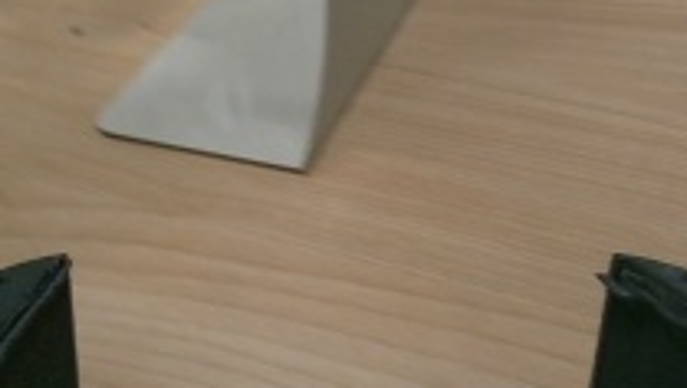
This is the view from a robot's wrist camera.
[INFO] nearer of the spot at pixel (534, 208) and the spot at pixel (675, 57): The spot at pixel (534, 208)
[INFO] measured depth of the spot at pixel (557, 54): 10 inches
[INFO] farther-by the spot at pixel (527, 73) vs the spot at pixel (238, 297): 2 inches
